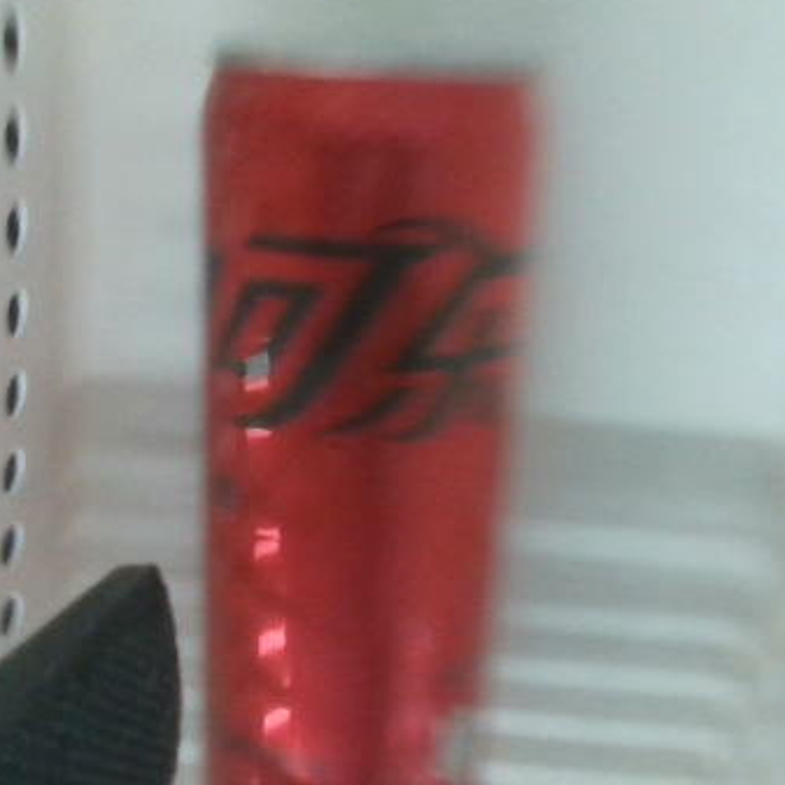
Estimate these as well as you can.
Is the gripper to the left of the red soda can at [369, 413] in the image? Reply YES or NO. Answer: NO
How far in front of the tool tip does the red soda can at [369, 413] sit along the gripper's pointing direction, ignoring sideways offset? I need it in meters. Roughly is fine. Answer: 0.07 m
